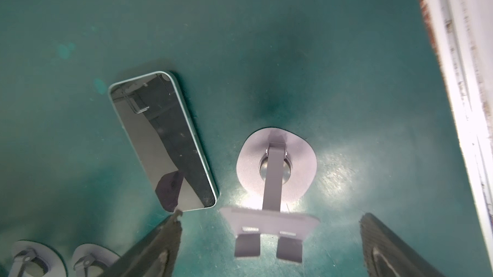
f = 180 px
**Question:** how far forward along the approach axis is the empty lilac phone stand at pixel column 275, row 166 relative to the finger tips
**Answer:** 67 mm

**Question:** Could you tell me how far to the left or right the empty lilac phone stand at pixel column 275, row 166 is from the fingers?
**Answer:** 6 mm right

**Question:** In the photo, does the dark phone at pixel column 163, row 140 appear to the left of the hand?
**Answer:** yes

